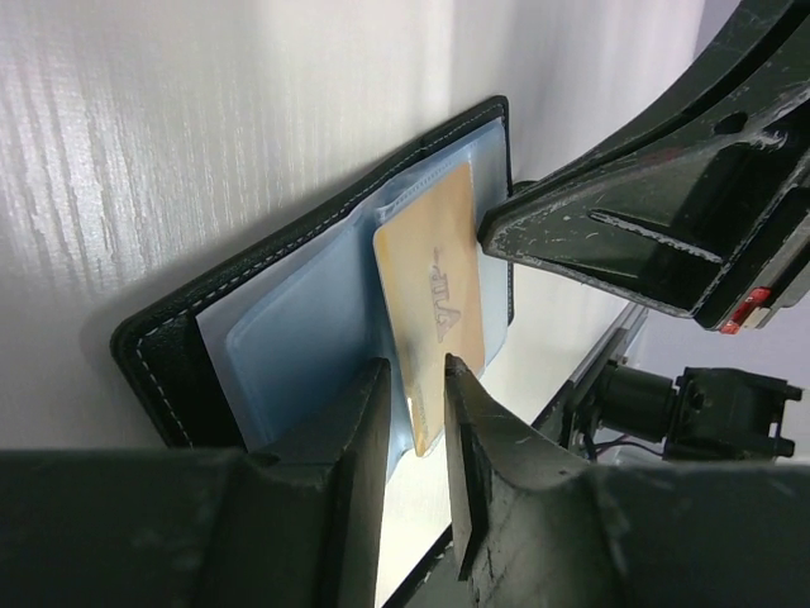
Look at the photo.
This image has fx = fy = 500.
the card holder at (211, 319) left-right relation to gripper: left
